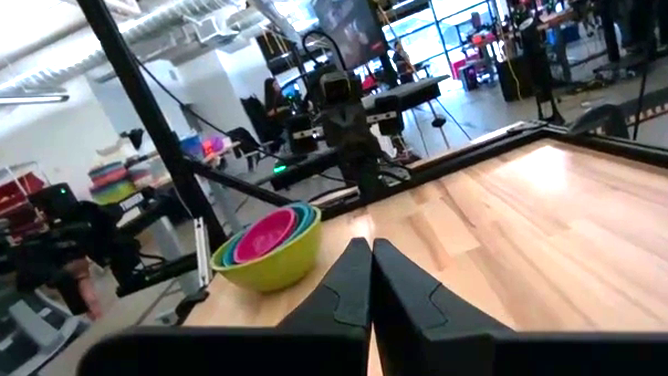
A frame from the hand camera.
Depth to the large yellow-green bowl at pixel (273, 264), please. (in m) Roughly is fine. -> 0.5
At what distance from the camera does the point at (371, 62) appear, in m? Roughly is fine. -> 1.3
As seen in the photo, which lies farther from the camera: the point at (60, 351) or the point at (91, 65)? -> point at (91, 65)
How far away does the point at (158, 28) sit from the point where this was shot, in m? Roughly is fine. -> 4.3
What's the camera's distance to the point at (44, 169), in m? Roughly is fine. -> 4.2
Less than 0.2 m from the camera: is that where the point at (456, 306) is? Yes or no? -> yes
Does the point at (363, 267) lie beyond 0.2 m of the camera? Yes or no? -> no
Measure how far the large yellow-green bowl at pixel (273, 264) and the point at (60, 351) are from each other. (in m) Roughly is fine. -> 1.8
